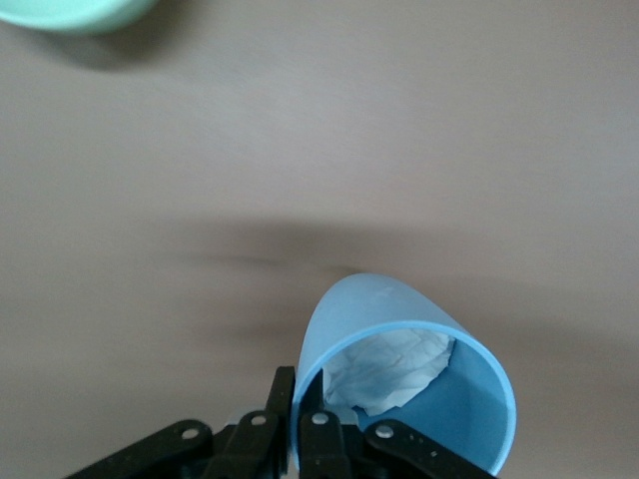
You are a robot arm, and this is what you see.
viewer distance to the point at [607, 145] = 28.4 centimetres
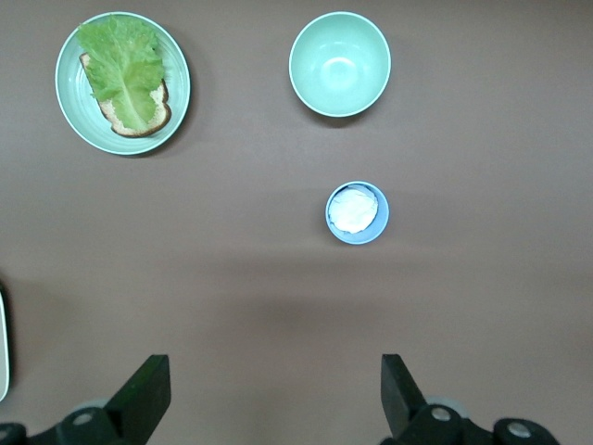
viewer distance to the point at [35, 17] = 53.6 centimetres
